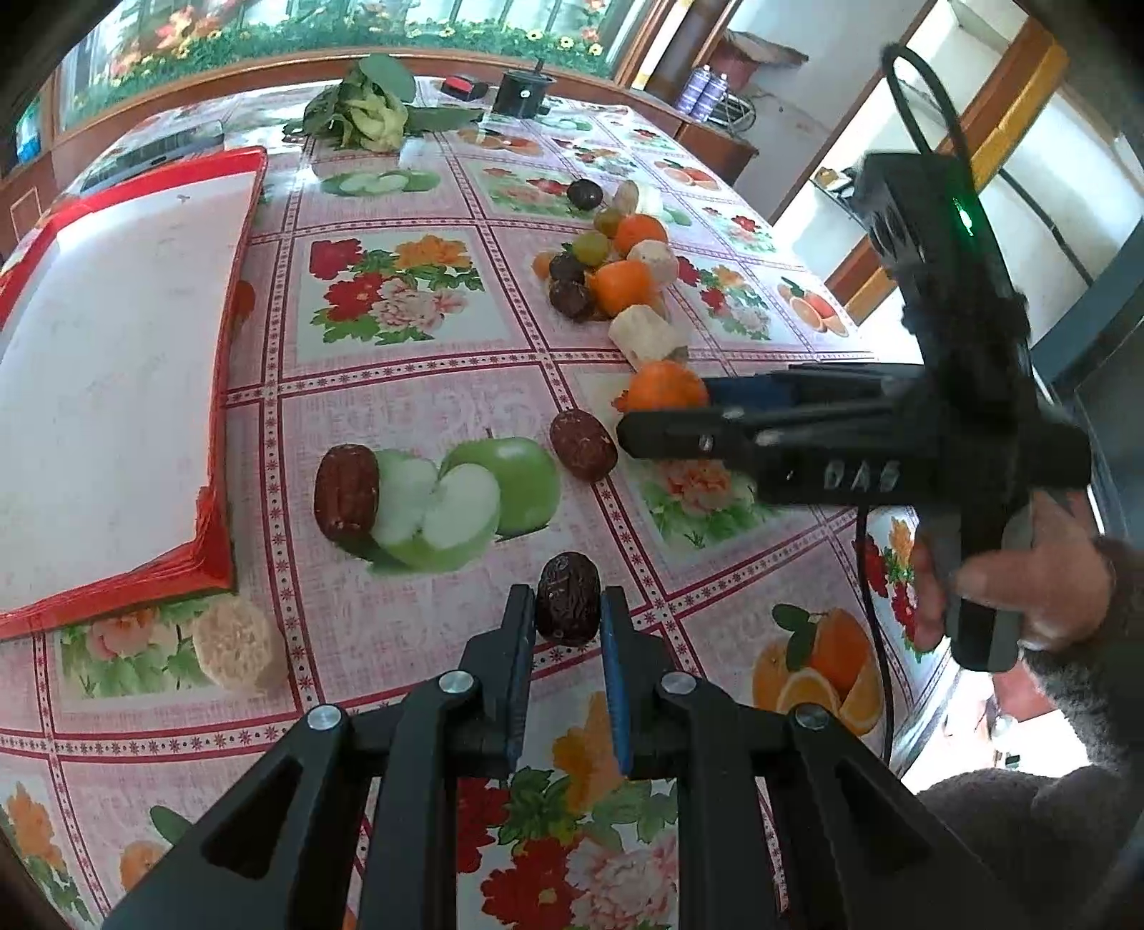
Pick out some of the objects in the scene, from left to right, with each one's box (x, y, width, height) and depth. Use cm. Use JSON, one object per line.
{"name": "beige round slice", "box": [192, 596, 95, 96], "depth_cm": 8.0}
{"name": "green grape", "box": [571, 230, 40, 38], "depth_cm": 24.5}
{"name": "green grape", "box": [593, 207, 30, 32], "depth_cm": 27.0}

